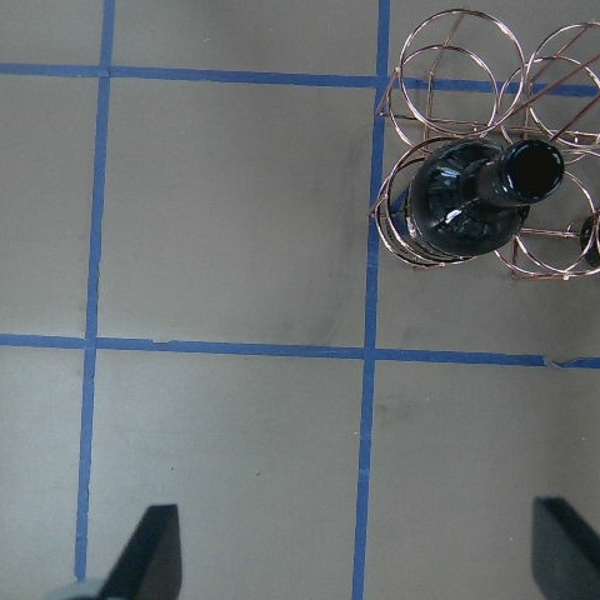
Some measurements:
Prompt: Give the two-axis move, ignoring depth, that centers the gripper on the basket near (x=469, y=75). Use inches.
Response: Right 5.0 inches, up 8.8 inches

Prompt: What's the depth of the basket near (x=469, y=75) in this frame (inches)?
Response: About 19.9 inches

